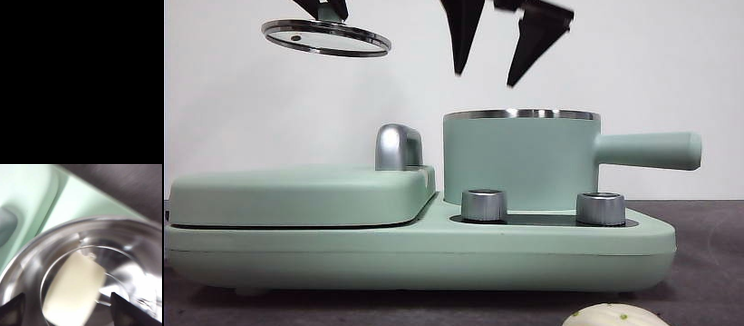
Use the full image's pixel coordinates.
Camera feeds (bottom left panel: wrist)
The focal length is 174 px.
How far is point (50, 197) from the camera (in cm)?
17.2
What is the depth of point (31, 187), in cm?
15.9
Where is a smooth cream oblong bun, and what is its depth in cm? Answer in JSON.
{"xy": [74, 292], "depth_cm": 13.0}
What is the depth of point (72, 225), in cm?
11.3
